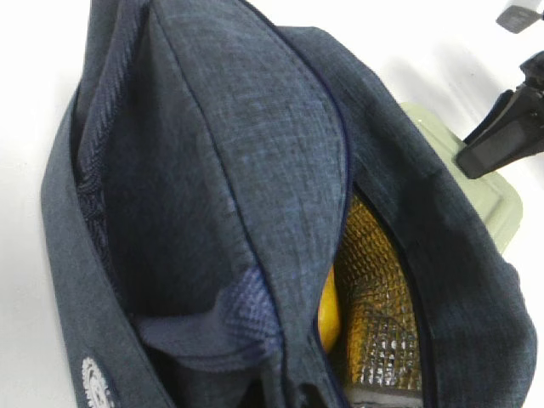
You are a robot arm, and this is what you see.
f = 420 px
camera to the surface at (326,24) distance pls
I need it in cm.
43 centimeters

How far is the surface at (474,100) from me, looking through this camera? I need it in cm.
46 centimeters

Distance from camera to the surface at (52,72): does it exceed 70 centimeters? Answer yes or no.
no

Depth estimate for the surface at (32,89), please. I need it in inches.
13 inches

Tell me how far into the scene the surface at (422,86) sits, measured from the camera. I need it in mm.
445 millimeters

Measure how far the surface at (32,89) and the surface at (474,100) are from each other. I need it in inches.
17 inches

